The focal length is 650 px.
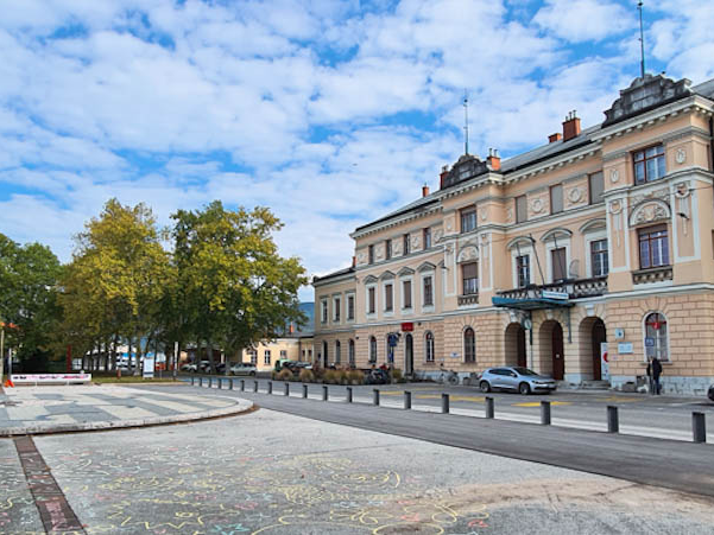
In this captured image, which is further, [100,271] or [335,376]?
[100,271]

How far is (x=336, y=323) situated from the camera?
2285 inches

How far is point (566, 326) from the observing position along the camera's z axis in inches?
1240

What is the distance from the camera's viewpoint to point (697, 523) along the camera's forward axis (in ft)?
18.6

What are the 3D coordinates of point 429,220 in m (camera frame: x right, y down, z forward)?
(5.04, -3.26, 44.56)

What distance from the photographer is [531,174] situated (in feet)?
115

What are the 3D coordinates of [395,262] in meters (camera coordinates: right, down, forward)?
(2.89, -0.35, 48.06)

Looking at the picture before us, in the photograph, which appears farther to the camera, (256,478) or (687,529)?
(256,478)

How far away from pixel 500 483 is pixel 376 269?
141ft

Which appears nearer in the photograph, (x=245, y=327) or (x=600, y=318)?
(x=600, y=318)

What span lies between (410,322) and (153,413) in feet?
96.6

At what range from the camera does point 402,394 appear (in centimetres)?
2904

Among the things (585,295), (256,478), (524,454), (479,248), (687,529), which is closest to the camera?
(687,529)

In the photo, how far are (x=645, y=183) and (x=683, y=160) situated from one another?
7.02 ft

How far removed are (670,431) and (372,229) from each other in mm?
38470

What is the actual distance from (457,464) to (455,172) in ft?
107

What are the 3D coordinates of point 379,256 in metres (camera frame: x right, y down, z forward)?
(1.85, -0.83, 50.58)

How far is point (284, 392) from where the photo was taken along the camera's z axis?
29.8 metres

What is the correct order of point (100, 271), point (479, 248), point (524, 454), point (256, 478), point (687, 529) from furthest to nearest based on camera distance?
point (100, 271) → point (479, 248) → point (524, 454) → point (256, 478) → point (687, 529)

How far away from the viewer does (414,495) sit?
7.15m

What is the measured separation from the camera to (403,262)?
1858 inches

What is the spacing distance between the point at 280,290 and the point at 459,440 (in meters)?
44.2

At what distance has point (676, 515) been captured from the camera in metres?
6.00
